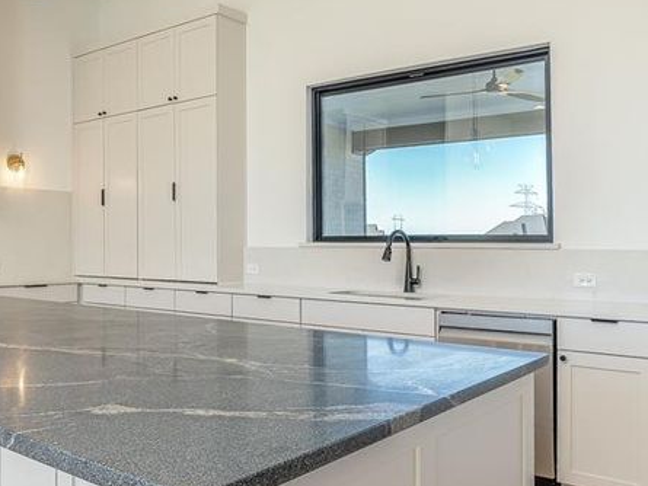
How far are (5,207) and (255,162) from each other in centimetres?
213

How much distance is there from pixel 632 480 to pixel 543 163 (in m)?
1.63

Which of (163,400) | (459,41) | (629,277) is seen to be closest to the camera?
(163,400)

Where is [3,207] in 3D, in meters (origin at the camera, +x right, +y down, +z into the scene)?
(-2.56, -0.28, 5.32)

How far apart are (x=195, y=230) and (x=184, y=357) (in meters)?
3.26

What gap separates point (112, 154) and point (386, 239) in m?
2.52

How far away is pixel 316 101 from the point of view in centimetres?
460

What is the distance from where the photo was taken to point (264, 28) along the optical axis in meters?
4.87

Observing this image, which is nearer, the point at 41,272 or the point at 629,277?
the point at 629,277

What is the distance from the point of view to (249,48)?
4.96m

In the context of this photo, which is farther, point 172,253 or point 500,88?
point 172,253

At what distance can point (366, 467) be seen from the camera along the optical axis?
3.62 ft

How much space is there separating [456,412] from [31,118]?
202 inches

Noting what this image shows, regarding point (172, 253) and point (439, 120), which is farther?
point (172, 253)

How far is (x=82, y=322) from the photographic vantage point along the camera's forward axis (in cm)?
231

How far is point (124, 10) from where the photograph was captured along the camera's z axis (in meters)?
5.87

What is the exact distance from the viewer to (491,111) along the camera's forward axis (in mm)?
3831

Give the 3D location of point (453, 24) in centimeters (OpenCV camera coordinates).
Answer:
(74, -126, 400)

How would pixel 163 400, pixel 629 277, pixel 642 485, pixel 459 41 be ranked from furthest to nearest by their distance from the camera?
pixel 459 41
pixel 629 277
pixel 642 485
pixel 163 400

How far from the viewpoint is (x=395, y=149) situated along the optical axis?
4.26 meters

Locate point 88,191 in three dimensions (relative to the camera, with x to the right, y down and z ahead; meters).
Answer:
(-1.99, -0.43, 5.64)

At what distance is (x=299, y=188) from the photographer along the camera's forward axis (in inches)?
183

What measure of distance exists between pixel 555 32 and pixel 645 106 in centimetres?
63
